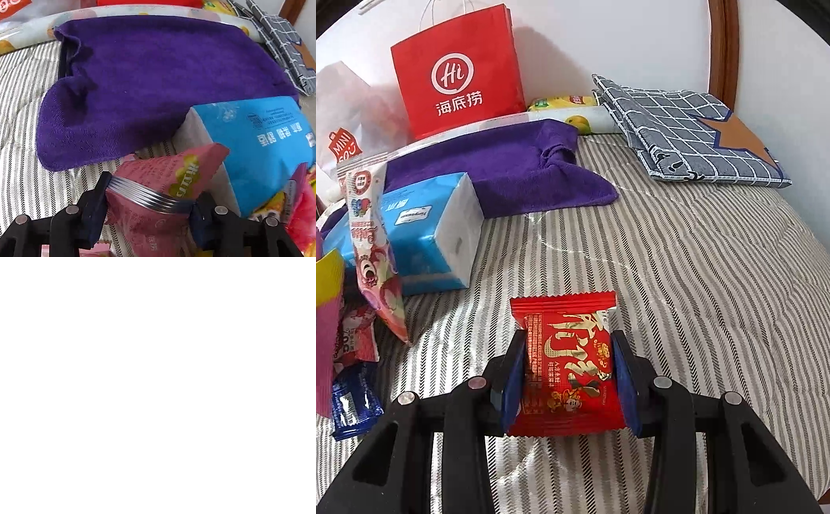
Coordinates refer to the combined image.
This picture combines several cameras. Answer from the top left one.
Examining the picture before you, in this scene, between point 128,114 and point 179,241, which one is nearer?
point 179,241

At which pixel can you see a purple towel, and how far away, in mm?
(157, 79), 212 mm

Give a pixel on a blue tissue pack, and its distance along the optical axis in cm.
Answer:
[264, 143], 11.6 cm

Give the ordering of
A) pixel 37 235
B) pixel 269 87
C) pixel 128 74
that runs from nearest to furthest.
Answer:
pixel 37 235 → pixel 128 74 → pixel 269 87

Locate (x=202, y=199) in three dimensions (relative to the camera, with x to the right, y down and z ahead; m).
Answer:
(0.025, 0.039, 0.089)

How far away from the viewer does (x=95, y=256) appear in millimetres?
97

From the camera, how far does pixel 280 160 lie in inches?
4.43

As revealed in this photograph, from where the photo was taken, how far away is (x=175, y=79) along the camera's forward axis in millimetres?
219

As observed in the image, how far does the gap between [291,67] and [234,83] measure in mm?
213

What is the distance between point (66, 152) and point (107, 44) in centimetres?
18.4

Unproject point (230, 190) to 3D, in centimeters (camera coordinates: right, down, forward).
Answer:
(4.6, 3.8, 9.8)

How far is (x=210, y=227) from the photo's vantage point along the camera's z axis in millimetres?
71

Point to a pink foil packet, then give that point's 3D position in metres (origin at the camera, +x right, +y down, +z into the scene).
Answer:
(161, 189), at (0.002, 0.031, 0.088)

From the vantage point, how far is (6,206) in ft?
0.341

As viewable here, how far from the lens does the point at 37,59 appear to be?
0.208 metres

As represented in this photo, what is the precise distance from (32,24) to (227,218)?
337 millimetres

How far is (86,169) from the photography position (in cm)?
14.3

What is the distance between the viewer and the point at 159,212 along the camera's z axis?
3.21 inches

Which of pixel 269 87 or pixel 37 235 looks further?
pixel 269 87

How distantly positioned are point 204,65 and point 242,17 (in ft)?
0.956
